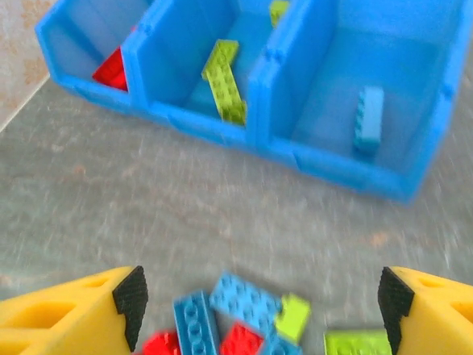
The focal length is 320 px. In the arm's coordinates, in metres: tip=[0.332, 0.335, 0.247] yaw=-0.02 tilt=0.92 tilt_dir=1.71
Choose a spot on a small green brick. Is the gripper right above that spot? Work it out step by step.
Small green brick: pixel (342, 344)
Where the gripper would land: (311, 305)
Offset right in the image ≈ 0.025 m
Offset up in the image ≈ -0.032 m
Image right, in the arm's axes = (cos(yaw), sin(yaw)) = (cos(-0.02), sin(-0.02)) = (1.000, -0.020)
Image up, in the arm's axes = (-sin(yaw), cos(yaw)) = (0.020, 1.000)
Move = offset right × image right + offset up × image up = 0.025 × (1.000, -0.020) + (-0.032) × (0.020, 1.000) = (0.024, -0.033) m
New position = tip + move = (0.332, 0.335) + (0.024, -0.033) = (0.356, 0.302) m
Length of the move = √(0.024² + (-0.033)²) = 0.041 m
Lined up (within 0.02 m)? 0.041 ≥ 0.02, so no
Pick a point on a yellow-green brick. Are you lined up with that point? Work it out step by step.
Yellow-green brick: pixel (291, 322)
Where the gripper would land: (311, 305)
Offset right in the image ≈ -0.017 m
Offset up in the image ≈ -0.014 m
Image right, in the arm's axes = (cos(yaw), sin(yaw)) = (cos(-0.02), sin(-0.02)) = (1.000, -0.020)
Image up, in the arm's axes = (-sin(yaw), cos(yaw)) = (0.020, 1.000)
Move = offset right × image right + offset up × image up = -0.017 × (1.000, -0.020) + (-0.014) × (0.020, 1.000) = (-0.017, -0.014) m
New position = tip + move = (0.332, 0.335) + (-0.017, -0.014) = (0.315, 0.321) m
Length of the move = √((-0.017)² + (-0.014)²) = 0.022 m
Lined up (within 0.02 m)? 0.022 ≥ 0.02, so no
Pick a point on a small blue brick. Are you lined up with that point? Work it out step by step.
Small blue brick: pixel (196, 326)
Where the gripper would land: (311, 305)
Offset right in the image ≈ -0.106 m
Offset up in the image ≈ -0.018 m
Image right, in the arm's axes = (cos(yaw), sin(yaw)) = (cos(-0.02), sin(-0.02)) = (1.000, -0.020)
Image up, in the arm's axes = (-sin(yaw), cos(yaw)) = (0.020, 1.000)
Move = offset right × image right + offset up × image up = -0.106 × (1.000, -0.020) + (-0.018) × (0.020, 1.000) = (-0.106, -0.016) m
New position = tip + move = (0.332, 0.335) + (-0.106, -0.016) = (0.226, 0.319) m
Length of the move = √((-0.106)² + (-0.016)²) = 0.107 m
Lined up (within 0.02 m)? 0.107 ≥ 0.02, so no
